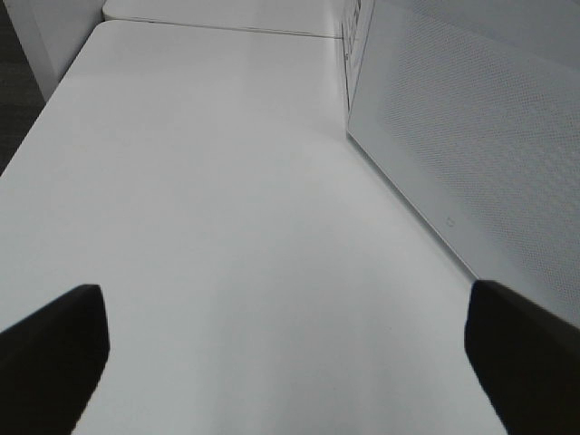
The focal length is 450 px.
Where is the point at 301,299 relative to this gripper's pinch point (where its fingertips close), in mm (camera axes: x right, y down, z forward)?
(11, 57, 267)

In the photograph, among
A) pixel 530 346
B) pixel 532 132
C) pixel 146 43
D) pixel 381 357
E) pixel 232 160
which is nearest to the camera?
pixel 530 346

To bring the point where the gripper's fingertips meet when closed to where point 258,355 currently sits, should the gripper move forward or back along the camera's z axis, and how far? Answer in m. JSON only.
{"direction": "forward", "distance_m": 0.230}

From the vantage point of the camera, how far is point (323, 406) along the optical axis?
1.077ft

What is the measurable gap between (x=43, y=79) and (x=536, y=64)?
21.87 inches

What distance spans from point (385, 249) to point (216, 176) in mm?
192

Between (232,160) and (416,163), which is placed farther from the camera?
(232,160)

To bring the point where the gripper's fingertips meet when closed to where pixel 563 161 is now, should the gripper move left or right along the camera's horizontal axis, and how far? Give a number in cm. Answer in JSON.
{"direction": "right", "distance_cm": 17.7}

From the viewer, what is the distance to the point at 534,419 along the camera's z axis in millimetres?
94

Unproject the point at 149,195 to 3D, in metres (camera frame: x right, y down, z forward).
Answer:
(-0.140, -0.002, 0.454)

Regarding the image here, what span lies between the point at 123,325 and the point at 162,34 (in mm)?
461

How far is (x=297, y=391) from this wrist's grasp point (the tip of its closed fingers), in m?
0.241

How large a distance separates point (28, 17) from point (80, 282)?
0.326 metres

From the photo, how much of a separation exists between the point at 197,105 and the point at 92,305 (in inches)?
18.66

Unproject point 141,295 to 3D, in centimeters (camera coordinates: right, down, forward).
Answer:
(-12.3, 8.2, 37.7)

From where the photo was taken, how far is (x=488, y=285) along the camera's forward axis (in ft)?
0.372

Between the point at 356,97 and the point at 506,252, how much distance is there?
0.746 feet

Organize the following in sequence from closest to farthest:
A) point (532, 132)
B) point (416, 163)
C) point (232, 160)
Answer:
point (532, 132) → point (416, 163) → point (232, 160)

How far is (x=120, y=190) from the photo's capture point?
45.5cm

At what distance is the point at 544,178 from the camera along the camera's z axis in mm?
307

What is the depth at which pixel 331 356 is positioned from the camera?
13.97 inches

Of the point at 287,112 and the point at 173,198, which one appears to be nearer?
the point at 173,198

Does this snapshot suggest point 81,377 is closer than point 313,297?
Yes

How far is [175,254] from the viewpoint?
408 mm

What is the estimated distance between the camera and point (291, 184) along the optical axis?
1.575 feet

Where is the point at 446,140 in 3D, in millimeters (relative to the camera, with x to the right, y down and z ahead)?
(136, -49, 386)

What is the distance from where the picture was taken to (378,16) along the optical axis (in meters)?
0.423
